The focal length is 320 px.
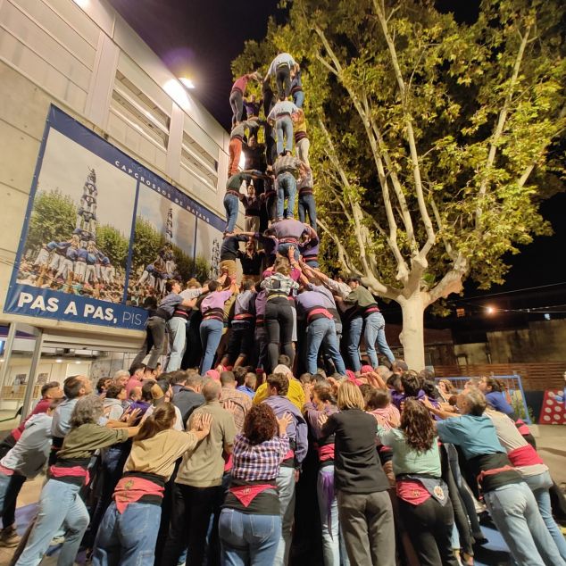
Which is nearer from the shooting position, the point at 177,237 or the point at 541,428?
the point at 541,428

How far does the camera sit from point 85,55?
32.4 ft

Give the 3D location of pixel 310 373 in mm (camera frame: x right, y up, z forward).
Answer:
(415, -1380, 4902)

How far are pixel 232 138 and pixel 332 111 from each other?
5.08 meters

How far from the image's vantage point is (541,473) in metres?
2.72

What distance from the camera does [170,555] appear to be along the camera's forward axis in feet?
8.00

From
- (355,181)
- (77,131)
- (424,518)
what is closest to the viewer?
(424,518)

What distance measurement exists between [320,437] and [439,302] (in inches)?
490

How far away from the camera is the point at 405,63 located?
9.99 meters

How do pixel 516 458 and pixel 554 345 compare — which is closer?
pixel 516 458

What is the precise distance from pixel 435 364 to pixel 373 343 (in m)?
15.0

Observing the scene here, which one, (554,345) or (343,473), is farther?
(554,345)

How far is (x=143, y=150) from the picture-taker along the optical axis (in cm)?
1184

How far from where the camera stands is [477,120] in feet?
28.7

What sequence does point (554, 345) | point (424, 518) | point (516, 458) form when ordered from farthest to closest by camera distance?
point (554, 345), point (516, 458), point (424, 518)

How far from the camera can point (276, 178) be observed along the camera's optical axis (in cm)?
789

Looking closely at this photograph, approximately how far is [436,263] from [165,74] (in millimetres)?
13397

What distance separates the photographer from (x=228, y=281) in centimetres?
738

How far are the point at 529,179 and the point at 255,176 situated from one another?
929cm

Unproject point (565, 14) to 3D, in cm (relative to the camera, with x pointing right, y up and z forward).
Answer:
(825, 783, 940)

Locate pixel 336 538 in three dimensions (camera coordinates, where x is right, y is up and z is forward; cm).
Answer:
(43, -206, 259)

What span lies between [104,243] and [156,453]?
8832 mm

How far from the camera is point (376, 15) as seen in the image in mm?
10219
